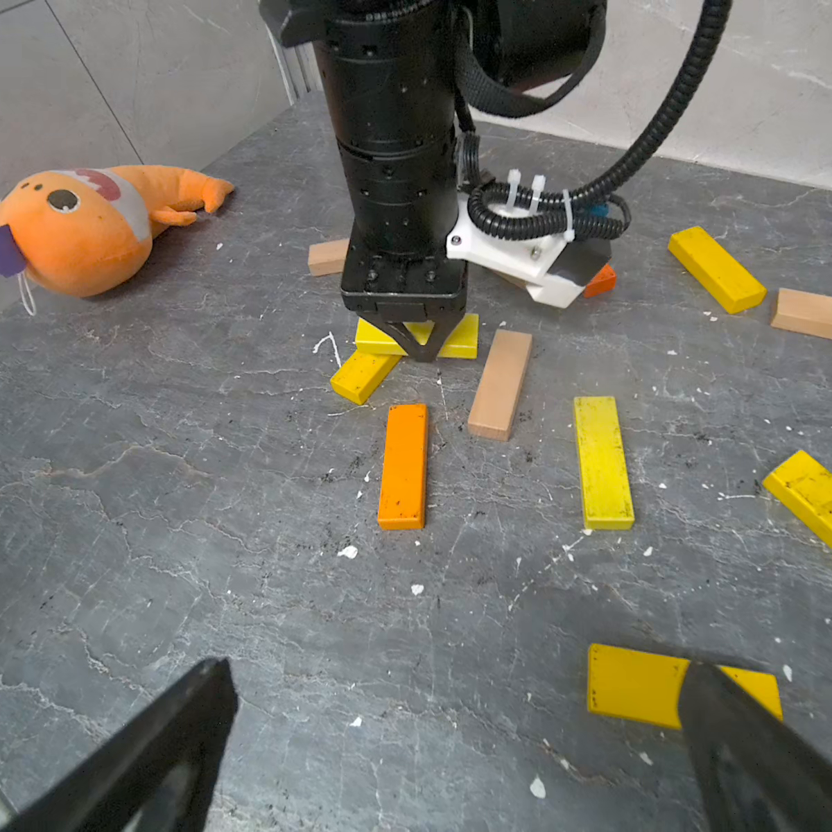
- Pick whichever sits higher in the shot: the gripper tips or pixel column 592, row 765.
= the gripper tips
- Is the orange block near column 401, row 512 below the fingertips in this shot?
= no
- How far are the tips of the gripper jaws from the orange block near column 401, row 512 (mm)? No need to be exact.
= 209
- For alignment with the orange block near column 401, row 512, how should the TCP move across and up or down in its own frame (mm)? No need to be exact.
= left: 42, down: 98
